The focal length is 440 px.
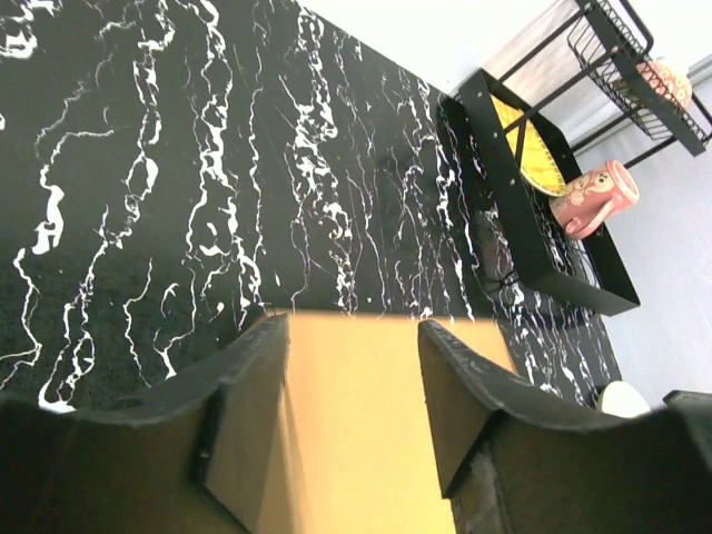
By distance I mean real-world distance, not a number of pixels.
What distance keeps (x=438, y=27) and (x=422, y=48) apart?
4.1 cm

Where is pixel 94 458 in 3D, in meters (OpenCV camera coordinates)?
(-0.033, 0.024, 0.054)

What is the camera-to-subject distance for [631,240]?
79.9cm

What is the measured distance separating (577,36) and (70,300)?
74.0 centimetres

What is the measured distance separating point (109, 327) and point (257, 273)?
0.121m

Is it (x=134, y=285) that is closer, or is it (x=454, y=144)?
(x=134, y=285)

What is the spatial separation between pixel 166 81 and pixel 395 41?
0.400 m

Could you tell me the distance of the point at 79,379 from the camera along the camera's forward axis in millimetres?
260

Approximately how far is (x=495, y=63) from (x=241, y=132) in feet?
1.708

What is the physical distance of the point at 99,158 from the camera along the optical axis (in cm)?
32.2

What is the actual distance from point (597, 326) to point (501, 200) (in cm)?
30.3

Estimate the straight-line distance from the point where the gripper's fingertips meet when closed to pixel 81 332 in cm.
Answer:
21.2

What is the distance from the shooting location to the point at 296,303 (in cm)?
38.1

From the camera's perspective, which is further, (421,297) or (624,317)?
(624,317)

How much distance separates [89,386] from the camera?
8.4cm

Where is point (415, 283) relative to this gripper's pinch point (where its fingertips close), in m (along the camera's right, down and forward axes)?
(0.067, -0.006, 0.341)

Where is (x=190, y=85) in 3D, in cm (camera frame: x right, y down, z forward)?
(-15.6, -17.4, 40.3)

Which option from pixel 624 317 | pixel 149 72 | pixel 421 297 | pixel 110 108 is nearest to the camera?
pixel 110 108

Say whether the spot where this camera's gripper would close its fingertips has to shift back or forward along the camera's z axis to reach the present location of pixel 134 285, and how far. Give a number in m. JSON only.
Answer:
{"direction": "forward", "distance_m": 0.152}

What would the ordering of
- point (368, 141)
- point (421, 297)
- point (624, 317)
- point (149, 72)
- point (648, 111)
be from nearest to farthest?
point (149, 72)
point (421, 297)
point (368, 141)
point (648, 111)
point (624, 317)

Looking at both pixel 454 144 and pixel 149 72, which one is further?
pixel 454 144

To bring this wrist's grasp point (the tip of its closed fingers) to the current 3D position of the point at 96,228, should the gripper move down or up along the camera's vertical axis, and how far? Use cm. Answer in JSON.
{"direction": "up", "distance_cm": 4.9}

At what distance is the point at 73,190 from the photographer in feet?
0.988

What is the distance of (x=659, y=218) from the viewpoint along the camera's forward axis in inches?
30.31

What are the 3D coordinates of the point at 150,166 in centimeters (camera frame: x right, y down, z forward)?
(-16.6, -8.4, 34.5)

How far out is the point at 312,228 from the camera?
42.6cm

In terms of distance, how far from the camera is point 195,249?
0.341 m
